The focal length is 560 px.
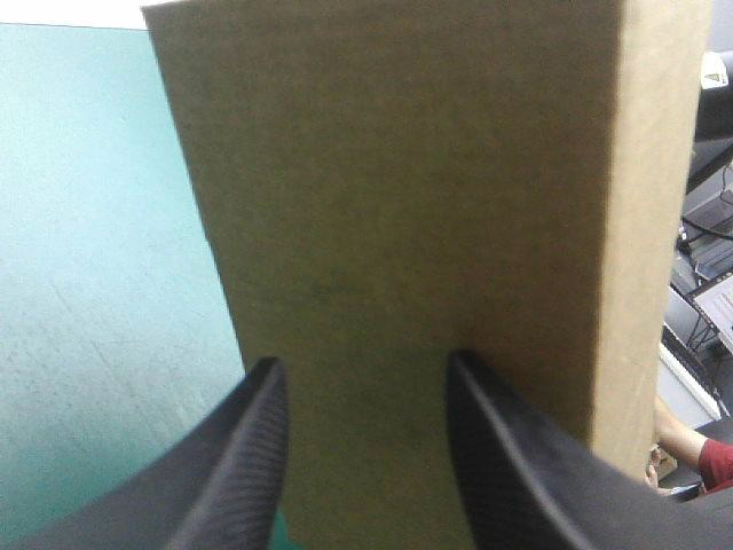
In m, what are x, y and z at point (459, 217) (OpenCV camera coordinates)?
(0.019, -0.006, 0.108)

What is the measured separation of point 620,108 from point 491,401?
50 mm

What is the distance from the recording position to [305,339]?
14.7 cm

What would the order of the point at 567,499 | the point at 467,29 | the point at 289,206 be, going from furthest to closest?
1. the point at 289,206
2. the point at 467,29
3. the point at 567,499

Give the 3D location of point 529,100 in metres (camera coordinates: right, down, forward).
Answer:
(0.027, -0.024, 0.092)

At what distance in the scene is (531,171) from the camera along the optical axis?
9.7 cm

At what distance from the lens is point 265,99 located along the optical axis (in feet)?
0.39

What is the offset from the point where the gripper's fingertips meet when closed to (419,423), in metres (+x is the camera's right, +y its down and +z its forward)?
(0.012, 0.011, 0.018)

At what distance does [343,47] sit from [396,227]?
36 millimetres

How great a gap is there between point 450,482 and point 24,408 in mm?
302

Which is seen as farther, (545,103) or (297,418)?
(297,418)

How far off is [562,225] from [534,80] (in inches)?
0.99

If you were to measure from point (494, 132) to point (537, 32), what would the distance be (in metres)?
0.02

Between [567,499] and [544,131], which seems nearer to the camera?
[567,499]

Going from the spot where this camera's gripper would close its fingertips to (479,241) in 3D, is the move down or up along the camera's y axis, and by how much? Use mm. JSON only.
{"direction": "up", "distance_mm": 33}

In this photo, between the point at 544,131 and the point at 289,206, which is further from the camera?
the point at 289,206

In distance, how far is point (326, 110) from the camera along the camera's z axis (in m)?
0.11

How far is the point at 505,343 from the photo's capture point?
0.377 feet

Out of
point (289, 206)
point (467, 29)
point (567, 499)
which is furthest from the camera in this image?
point (289, 206)

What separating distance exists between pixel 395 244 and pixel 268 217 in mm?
34

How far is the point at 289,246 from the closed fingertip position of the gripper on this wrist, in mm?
40

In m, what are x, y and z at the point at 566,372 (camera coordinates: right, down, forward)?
(0.040, 0.025, 0.111)

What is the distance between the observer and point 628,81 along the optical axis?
3.39 inches

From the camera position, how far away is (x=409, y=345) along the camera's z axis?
0.13 m

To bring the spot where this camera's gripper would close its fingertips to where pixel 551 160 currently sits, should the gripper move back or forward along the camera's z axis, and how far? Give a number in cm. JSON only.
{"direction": "back", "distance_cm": 2.5}

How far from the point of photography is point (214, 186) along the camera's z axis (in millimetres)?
139

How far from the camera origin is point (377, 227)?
119 millimetres
